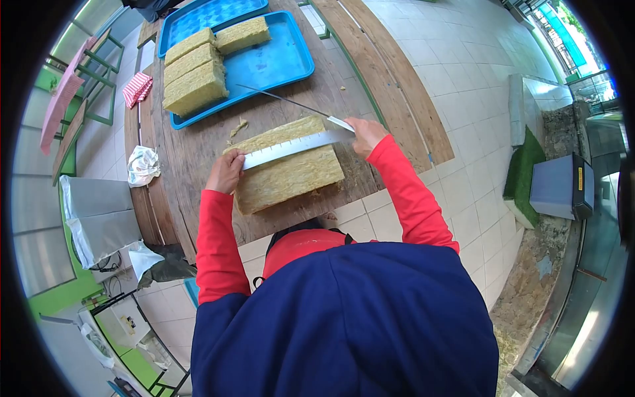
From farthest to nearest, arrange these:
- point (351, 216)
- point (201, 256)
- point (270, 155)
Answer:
point (351, 216)
point (270, 155)
point (201, 256)

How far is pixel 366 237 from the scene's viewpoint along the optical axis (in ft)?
4.09

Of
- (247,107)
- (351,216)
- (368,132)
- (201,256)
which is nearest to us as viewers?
(201,256)

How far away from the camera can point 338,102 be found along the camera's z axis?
47.7 centimetres

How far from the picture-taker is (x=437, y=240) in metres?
0.30

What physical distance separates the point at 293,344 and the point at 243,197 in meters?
0.30

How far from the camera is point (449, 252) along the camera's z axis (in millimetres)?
275

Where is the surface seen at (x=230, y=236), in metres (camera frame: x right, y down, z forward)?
(-0.163, 0.062, 0.327)

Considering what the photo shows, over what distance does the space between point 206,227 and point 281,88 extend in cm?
39.0

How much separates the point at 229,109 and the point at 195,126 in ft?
0.38

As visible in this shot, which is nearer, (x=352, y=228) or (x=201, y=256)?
(x=201, y=256)

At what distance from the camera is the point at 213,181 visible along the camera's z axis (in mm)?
300

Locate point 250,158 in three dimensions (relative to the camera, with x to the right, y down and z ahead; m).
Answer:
(-0.143, -0.083, 0.373)

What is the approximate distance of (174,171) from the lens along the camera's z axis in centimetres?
44.6

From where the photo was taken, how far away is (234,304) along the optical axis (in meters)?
0.27

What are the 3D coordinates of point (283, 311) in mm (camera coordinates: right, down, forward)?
(-50, 140, 226)

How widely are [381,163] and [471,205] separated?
4.894ft

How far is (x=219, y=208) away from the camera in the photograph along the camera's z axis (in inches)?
11.69

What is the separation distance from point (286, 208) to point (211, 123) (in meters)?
0.31

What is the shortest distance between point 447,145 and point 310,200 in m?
0.76

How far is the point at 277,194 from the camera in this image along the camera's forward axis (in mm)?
403

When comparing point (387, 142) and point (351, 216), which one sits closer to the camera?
point (387, 142)
